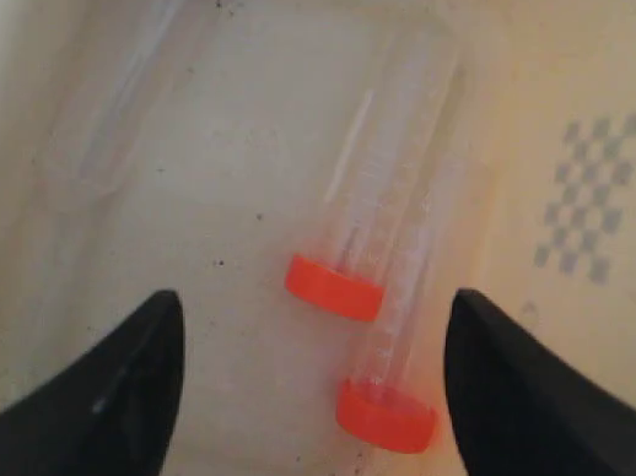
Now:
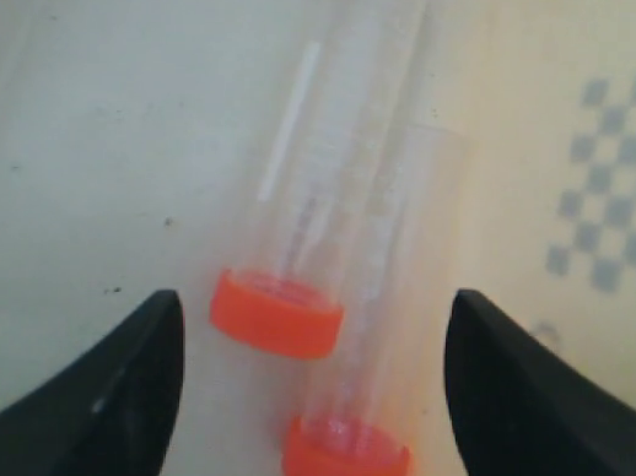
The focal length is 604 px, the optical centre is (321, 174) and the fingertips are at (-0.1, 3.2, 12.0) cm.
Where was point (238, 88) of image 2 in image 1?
[315, 120]
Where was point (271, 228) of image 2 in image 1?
[332, 224]
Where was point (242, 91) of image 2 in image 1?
[318, 122]
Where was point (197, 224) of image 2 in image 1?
[280, 217]
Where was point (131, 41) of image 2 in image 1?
[243, 86]
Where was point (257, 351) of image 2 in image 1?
[317, 314]
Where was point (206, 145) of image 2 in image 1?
[291, 160]
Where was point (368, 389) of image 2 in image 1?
[402, 353]
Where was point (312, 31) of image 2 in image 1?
[370, 81]
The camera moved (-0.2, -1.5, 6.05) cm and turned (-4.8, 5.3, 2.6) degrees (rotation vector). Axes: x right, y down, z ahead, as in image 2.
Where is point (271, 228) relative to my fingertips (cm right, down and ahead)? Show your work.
Same point in image 1: (332, 224)
Lens distortion: small
With the camera's turn undone = (332, 224) rotated by (4.8, -5.3, -2.6) degrees = (277, 174)
Shift in y = 174 - 228 = -54 px
Pixels from centre = 174 - 174 = 0 px
Depth = (focal length * move down - pixels from centre * move ahead) / shift = (604 * (-1.5) - 0 * 6.05) / (-54) = (-906 - 0) / (-54) = -906 / (-54) = 16.8 cm
Right of the camera = (x - centre x) * depth / focal length = (271 - 321) * 16.8 / 604 = -1.4 cm
Down from the camera = (y - centre y) * depth / focal length = (228 - 174) * 16.8 / 604 = 1.5 cm
Offset = (right, down, depth) - fingertips = (-1.4, 1.5, 16.8) - (-0.1, 3.2, 12.0) = (-1.3, -1.7, 4.8) cm
Between the fingers? no
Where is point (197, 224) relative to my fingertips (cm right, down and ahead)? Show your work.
Same point in image 1: (280, 217)
Lens distortion: small
With the camera's turn undone = (280, 217) rotated by (4.8, -5.3, -2.6) degrees = (224, 170)
Shift in y = 170 - 224 = -54 px
Pixels from centre = 170 - 174 = -4 px
Depth = (focal length * move down - pixels from centre * move ahead) / shift = (604 * (-1.5) - (-4) * 6.05) / (-54) = (-906 - (-24.2)) / (-54) = -881.8 / (-54) = 16.3 cm
Right of the camera = (x - centre x) * depth / focal length = (197 - 321) * 16.3 / 604 = -3.3 cm
Down from the camera = (y - centre y) * depth / focal length = (224 - 174) * 16.3 / 604 = 1.3 cm
Offset = (right, down, depth) - fingertips = (-3.3, 1.3, 16.3) - (-0.1, 3.2, 12.0) = (-3.2, -1.9, 4.3) cm
Between the fingers? no
